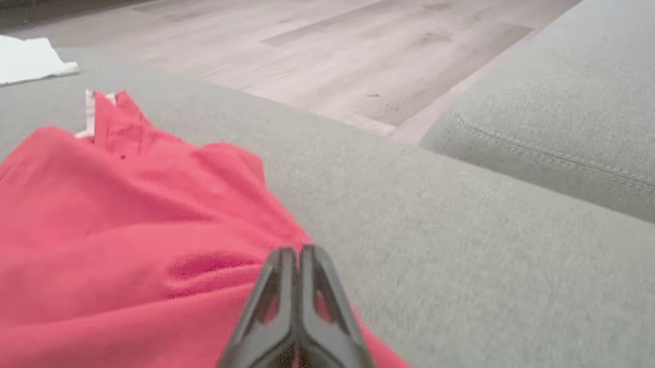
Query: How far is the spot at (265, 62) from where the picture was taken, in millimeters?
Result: Approximately 1605 millimeters.
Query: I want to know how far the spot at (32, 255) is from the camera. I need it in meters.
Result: Approximately 0.174 meters.
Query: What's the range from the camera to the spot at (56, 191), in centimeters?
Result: Approximately 21.2 centimeters.
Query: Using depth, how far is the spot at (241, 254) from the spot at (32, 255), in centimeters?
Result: Approximately 8.4 centimeters.
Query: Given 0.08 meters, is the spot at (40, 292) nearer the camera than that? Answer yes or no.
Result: No.
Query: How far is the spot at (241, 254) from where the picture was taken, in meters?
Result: Approximately 0.159 meters.
